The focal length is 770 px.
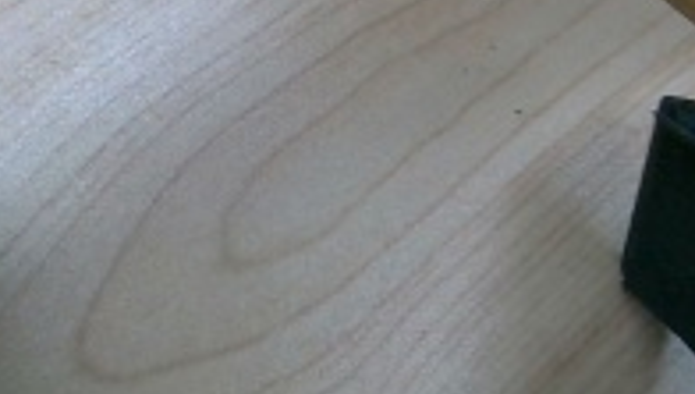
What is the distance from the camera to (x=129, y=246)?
0.094 meters

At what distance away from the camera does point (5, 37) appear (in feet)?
0.328

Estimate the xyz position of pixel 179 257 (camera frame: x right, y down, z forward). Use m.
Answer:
(-0.021, 0.008, 0.095)

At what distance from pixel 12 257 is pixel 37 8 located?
3.6 centimetres

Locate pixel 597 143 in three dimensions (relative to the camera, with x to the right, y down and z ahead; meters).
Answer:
(0.032, -0.007, 0.110)

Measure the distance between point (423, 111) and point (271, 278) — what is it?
3.1cm

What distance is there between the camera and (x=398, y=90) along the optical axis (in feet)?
0.354

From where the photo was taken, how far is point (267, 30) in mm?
107

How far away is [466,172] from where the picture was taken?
10.6cm

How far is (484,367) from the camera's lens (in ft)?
0.319

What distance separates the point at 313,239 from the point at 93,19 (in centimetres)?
4.4

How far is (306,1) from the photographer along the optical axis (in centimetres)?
11.0

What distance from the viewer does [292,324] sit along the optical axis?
0.310ft

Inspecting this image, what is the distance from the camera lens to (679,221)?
0.086m

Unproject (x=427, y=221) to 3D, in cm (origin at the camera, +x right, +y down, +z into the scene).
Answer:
(1.0, 0.3, 10.2)

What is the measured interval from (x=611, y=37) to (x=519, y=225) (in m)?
0.033

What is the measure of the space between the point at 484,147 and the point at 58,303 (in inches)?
2.31

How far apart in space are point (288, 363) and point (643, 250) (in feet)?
0.136
